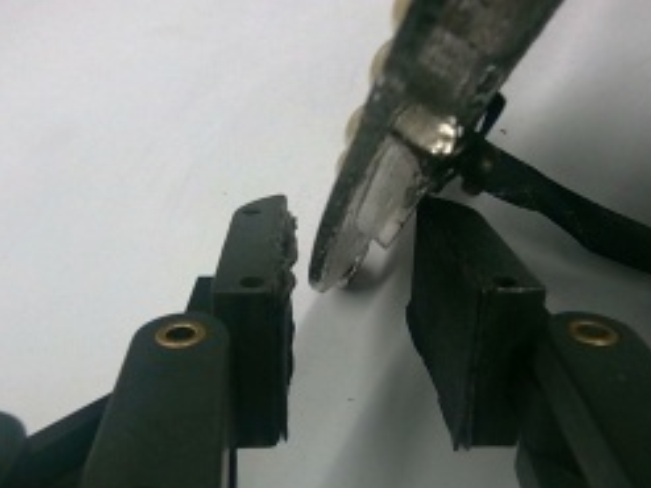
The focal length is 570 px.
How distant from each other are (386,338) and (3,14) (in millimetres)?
278

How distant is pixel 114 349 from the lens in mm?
153

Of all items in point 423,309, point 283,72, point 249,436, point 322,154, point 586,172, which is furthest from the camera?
point 283,72

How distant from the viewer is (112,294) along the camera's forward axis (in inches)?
6.52

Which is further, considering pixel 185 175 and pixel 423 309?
pixel 185 175

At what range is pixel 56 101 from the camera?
0.771 feet

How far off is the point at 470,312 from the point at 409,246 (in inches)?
2.73

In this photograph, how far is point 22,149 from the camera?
8.62 inches

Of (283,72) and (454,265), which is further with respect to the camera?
(283,72)

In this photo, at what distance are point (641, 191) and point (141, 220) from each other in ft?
0.48

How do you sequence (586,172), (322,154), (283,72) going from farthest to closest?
(283,72)
(322,154)
(586,172)

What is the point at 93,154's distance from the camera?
208mm

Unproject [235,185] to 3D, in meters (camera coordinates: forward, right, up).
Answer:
(0.183, -0.029, 0.018)

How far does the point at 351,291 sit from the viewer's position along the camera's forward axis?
15.0cm

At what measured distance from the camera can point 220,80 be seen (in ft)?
0.73

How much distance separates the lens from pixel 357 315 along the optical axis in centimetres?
14.6

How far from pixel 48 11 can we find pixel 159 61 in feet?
0.31

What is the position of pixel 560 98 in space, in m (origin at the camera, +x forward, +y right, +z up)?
(0.180, 0.072, 0.045)

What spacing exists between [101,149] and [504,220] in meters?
0.14

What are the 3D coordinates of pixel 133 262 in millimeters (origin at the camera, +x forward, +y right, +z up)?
(171, -58, -6)

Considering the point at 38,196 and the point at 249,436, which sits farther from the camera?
the point at 38,196

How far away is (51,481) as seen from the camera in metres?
0.07

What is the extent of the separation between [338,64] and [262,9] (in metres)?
0.06
